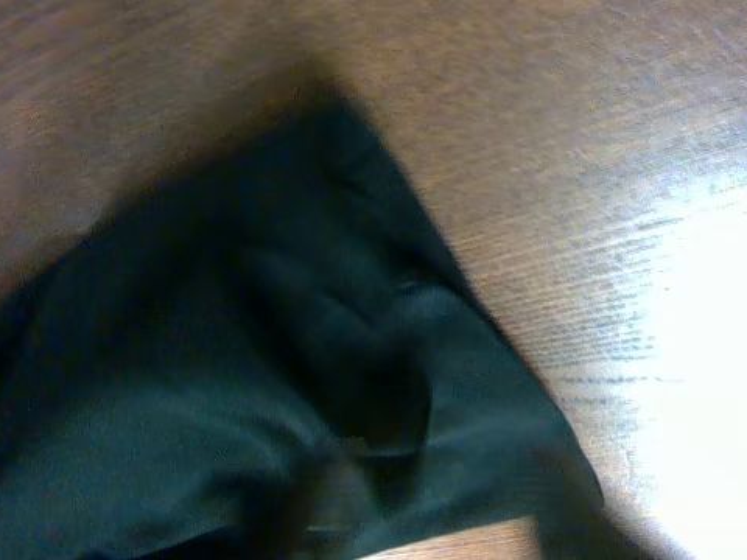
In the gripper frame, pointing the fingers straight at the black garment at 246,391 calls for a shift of 7.2 cm to the left and 4.8 cm down.
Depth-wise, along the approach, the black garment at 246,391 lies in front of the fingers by 8.5 cm.
